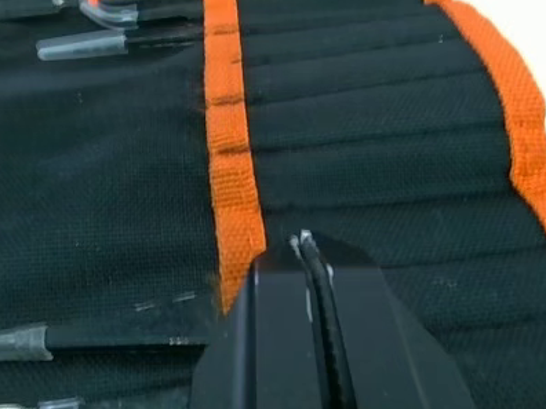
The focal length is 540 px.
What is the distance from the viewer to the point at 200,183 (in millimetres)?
122

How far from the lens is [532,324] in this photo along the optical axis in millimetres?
94

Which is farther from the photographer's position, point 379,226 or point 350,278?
point 379,226

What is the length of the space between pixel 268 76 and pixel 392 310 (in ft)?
0.283

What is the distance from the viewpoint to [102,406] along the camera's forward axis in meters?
0.089

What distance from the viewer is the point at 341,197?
0.382ft

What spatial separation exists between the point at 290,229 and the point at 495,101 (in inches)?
2.14

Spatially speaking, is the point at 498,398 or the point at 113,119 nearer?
the point at 498,398

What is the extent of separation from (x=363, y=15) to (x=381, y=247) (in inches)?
3.13

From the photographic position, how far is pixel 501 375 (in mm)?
90

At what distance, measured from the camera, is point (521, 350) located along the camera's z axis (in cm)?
9.2

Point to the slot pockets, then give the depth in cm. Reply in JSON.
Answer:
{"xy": [360, 123], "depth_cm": 12.4}

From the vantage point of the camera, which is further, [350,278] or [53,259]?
[53,259]

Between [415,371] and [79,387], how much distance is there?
0.199 feet

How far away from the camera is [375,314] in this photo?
0.068 m

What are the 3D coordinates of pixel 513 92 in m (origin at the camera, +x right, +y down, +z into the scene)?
(0.053, -0.025, 0.122)

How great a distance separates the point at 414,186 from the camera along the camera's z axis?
0.116 metres

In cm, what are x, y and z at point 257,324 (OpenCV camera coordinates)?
(-0.2, 1.5, 6.6)
